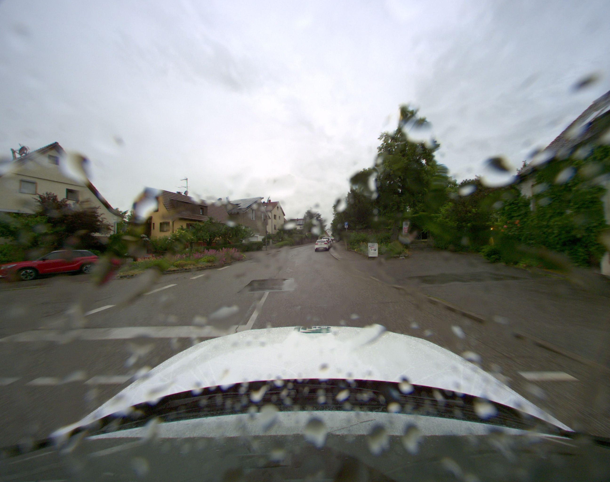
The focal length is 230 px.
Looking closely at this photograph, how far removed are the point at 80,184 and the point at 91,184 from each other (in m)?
0.72

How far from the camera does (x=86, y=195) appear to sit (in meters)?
19.4

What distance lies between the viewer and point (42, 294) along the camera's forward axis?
27.3 ft

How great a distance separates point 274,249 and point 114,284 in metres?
24.8

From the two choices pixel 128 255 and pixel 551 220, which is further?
pixel 128 255

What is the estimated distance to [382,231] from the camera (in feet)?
80.0

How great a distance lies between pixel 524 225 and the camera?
1011cm

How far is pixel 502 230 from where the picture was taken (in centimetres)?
1107

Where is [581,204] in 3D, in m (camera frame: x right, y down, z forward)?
(8.70, -1.11, 7.30)

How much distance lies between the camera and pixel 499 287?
6115 mm

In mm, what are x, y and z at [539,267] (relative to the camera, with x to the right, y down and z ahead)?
(8252, 999, 8185)

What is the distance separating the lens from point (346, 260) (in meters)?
14.6

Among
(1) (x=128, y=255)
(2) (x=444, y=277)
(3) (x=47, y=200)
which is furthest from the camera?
(1) (x=128, y=255)

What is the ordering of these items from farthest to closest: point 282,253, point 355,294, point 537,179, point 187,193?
point 187,193
point 282,253
point 537,179
point 355,294

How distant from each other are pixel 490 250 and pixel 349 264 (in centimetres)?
694

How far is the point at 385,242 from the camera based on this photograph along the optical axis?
21956 millimetres

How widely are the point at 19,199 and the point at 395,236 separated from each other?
2900cm

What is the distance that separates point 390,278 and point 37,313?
33.1ft

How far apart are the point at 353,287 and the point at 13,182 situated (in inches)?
953

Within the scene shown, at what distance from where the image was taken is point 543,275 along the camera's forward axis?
24.5 feet

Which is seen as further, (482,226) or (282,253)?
(282,253)

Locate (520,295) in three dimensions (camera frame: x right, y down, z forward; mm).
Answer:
(4887, 1270, 5287)
